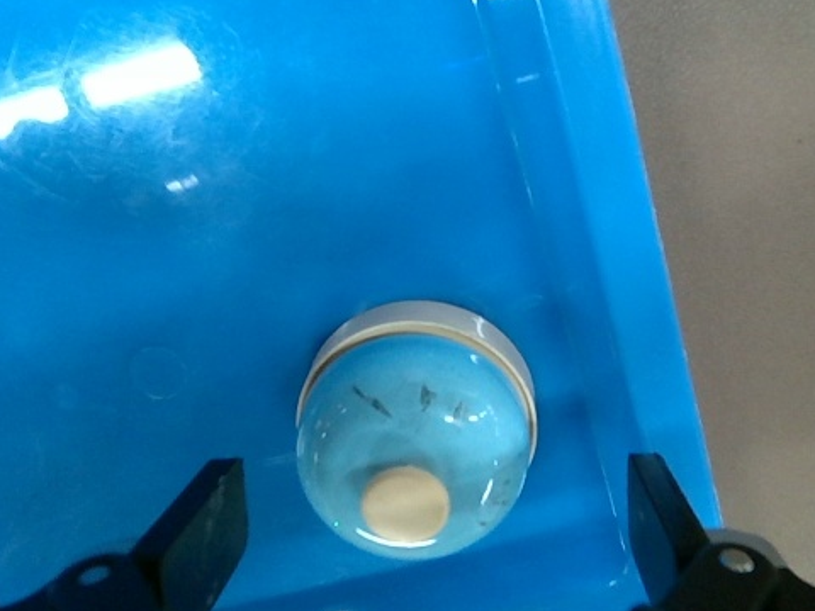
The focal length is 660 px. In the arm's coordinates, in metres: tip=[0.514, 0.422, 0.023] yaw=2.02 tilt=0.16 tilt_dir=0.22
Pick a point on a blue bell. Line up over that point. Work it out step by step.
Blue bell: pixel (415, 431)
Going straight down, the gripper lands at: (436, 469)
Offset right in the picture ≈ -0.003 m
Offset up in the picture ≈ 0.020 m
Picture right, in the arm's axes = (cos(yaw), sin(yaw)) = (cos(2.02), sin(2.02)) = (-0.434, 0.901)
Picture up, in the arm's axes = (-sin(yaw), cos(yaw)) = (-0.901, -0.434)
Move = offset right · picture right + offset up · picture up = -0.003 · (-0.434, 0.901) + 0.020 · (-0.901, -0.434) = (-0.017, -0.011) m
New position = tip + move = (0.514, 0.422) + (-0.017, -0.011) = (0.497, 0.411) m
Distance to move = √((-0.017)² + (-0.011)²) = 0.02025 m
Already lined up (within 0.02 m)? 0.02025 ≥ 0.02, so no
